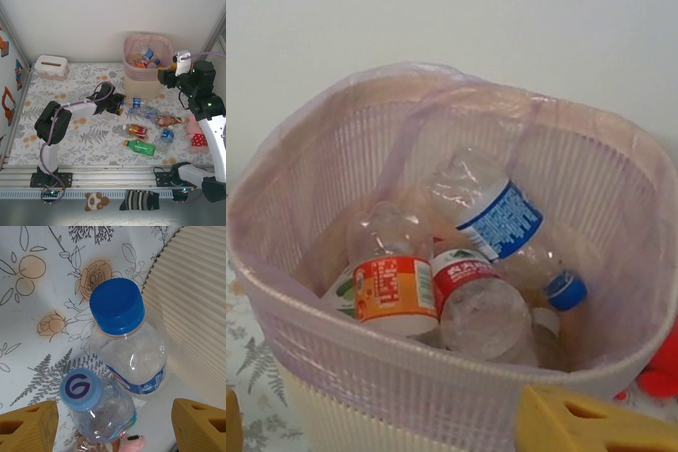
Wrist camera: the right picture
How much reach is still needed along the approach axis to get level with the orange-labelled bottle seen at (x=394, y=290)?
~226 mm.
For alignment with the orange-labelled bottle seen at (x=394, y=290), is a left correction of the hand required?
No.
